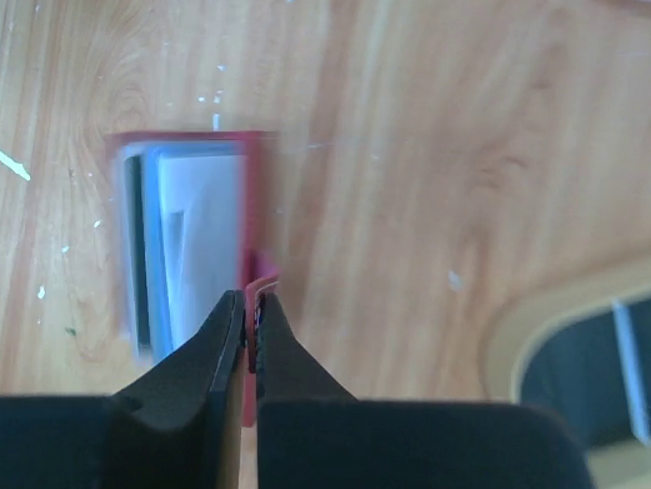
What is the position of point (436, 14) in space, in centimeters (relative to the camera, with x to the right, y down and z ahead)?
(5.5, -11.6, 27.4)

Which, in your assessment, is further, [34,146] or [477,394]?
[477,394]

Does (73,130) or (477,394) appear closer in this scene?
(73,130)

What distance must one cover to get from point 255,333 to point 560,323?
0.726 feet

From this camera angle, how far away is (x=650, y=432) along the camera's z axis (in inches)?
12.31

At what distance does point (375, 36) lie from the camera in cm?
27.1

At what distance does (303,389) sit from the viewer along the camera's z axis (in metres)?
0.081

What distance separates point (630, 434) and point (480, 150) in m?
0.176

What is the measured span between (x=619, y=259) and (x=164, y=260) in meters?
0.251

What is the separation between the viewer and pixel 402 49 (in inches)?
10.79

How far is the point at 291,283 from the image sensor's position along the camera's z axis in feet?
0.939

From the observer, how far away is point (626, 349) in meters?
0.301

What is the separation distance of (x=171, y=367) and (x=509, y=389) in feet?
0.801

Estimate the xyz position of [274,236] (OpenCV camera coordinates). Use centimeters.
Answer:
(-2.7, -0.4, 28.0)

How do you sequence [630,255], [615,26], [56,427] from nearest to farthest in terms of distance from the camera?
1. [56,427]
2. [615,26]
3. [630,255]

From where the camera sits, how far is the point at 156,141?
26.2 centimetres

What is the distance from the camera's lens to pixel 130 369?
0.280 m
